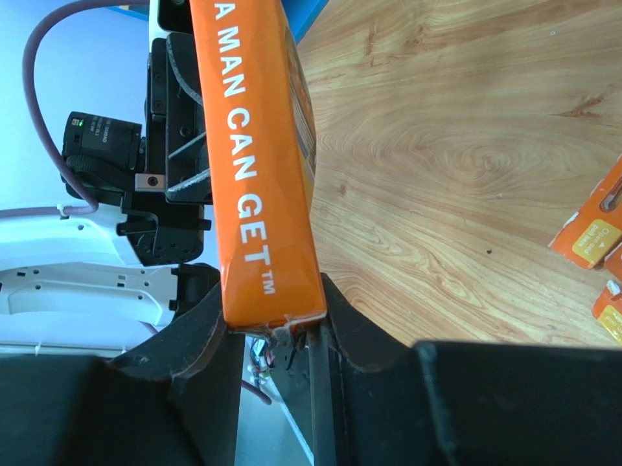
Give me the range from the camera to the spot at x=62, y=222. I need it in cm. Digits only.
35.9
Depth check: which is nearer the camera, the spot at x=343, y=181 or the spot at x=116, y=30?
spot at x=343, y=181
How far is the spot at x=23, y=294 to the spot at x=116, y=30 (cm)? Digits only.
49.7
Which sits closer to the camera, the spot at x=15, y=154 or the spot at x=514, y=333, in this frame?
spot at x=514, y=333
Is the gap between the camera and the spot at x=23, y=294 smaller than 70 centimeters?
yes
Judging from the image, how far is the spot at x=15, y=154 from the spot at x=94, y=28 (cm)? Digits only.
25.5
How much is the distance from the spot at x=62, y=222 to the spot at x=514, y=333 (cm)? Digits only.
36.8
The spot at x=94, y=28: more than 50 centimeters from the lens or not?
yes
